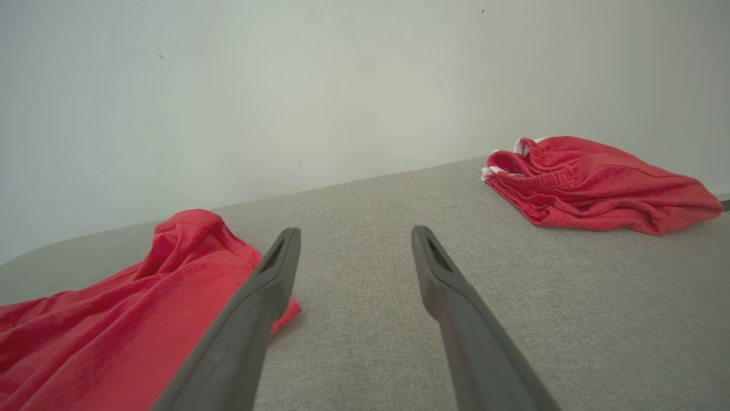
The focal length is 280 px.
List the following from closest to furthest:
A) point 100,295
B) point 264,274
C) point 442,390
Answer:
point 264,274 < point 442,390 < point 100,295

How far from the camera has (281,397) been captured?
0.560ft

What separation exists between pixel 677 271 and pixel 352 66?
0.52 metres

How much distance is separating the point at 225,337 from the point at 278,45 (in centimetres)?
55.8

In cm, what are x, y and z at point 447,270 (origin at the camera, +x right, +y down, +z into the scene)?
(2.6, 1.4, 8.8)

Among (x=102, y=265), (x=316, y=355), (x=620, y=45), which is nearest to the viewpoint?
(x=316, y=355)

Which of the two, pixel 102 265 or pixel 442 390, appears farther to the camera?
pixel 102 265

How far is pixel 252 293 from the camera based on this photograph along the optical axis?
0.258ft

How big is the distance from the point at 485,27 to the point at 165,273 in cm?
59.6

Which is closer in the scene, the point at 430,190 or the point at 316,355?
the point at 316,355

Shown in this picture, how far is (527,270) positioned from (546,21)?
19.80 inches

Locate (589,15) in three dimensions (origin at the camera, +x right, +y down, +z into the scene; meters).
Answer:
(0.392, -0.367, 0.464)

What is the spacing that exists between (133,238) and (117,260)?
2.67 inches

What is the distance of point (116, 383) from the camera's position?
0.18m

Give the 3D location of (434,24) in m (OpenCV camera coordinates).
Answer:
(0.120, -0.347, 0.475)

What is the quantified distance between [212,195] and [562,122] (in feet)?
2.50

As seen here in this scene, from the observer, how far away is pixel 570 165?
0.900ft

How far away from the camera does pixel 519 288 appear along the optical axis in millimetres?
206

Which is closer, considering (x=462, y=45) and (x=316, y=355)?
(x=316, y=355)

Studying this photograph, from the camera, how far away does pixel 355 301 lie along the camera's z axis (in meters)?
0.22

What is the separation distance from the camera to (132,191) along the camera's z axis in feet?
2.02

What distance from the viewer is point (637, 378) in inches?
5.76

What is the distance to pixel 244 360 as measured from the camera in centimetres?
6.3
